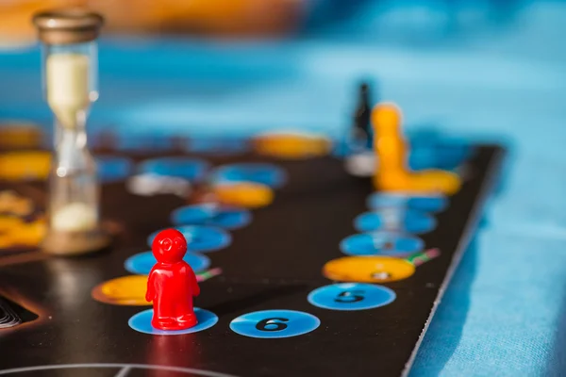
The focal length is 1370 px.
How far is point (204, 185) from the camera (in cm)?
58.4
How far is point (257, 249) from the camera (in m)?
0.489
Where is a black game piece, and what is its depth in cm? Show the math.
Pixel: (363, 117)
Edges: (364, 83), (366, 147)
Size in pixels = √((366 - 364)² + (147 - 83)²) = 64 px
Physical size ≈ 2.8 cm
Depth = focal length × physical size / size in pixels = 1370 × 2.8 / 64 = 59.9 cm
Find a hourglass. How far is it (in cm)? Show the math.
Pixel: (71, 129)
Edges: (67, 10), (74, 254)
Size in pixels = √((74 - 67)² + (254 - 10)²) = 244 px
Physical size ≈ 8.5 cm
Depth = focal length × physical size / size in pixels = 1370 × 8.5 / 244 = 47.7 cm
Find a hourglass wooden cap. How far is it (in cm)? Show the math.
Pixel: (68, 25)
Edges: (36, 26), (101, 25)
Size in pixels = √((101 - 36)² + (26 - 25)²) = 65 px
Physical size ≈ 2.2 cm
Depth = focal length × physical size / size in pixels = 1370 × 2.2 / 65 = 46.4 cm
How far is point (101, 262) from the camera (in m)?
0.474
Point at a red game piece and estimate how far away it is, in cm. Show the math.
Pixel: (172, 283)
Edges: (168, 229), (174, 329)
Size in pixels = √((174 - 168)² + (329 - 229)²) = 100 px
Physical size ≈ 3.0 cm
Depth = focal length × physical size / size in pixels = 1370 × 3.0 / 100 = 41.1 cm
